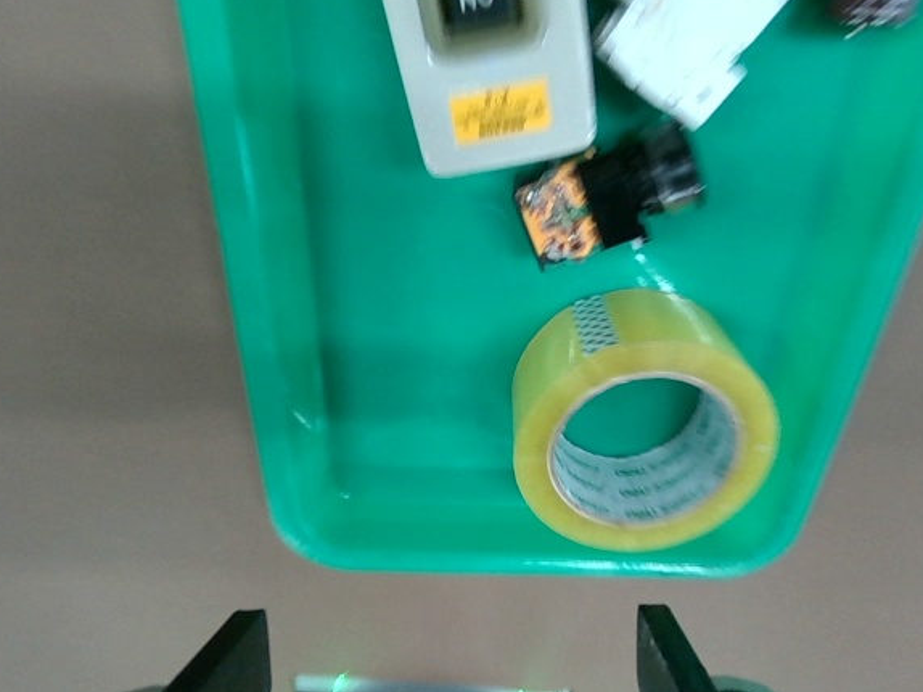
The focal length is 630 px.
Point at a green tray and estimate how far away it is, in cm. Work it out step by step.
Pixel: (388, 288)
Edges: (229, 283), (899, 283)
Span in the image = 899 − 229 = 670 px
Physical span ≈ 26.4 cm
Depth = focal length × physical span / span in the image = 630 × 26.4 / 670 = 24.8 cm
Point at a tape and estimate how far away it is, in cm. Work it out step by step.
Pixel: (656, 498)
Edges: (550, 320), (712, 529)
Span in the image = √((712 − 550)² + (529 − 320)²) = 264 px
Physical span ≈ 12.0 cm
Depth = focal length × physical span / span in the image = 630 × 12.0 / 264 = 28.6 cm
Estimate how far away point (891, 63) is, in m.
0.221
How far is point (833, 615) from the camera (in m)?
0.394
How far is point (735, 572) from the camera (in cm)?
32.6
